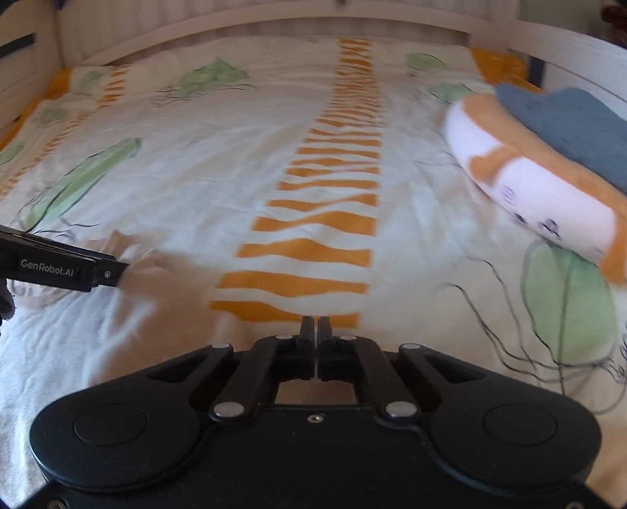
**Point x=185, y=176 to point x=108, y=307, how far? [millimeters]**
184 millimeters

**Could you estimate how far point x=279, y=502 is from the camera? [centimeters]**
3.4 centimeters

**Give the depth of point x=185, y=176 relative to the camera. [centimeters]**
30.1 centimeters

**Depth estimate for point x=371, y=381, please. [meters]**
0.068 meters

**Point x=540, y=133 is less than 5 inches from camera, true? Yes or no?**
no

